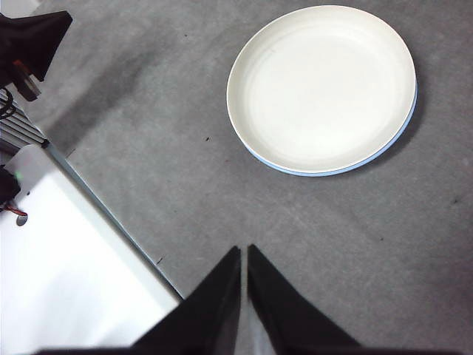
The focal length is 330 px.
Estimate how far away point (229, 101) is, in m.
0.394
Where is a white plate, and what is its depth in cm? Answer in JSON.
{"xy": [322, 88], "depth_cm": 39.0}
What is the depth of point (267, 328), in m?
0.082
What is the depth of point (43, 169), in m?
0.478
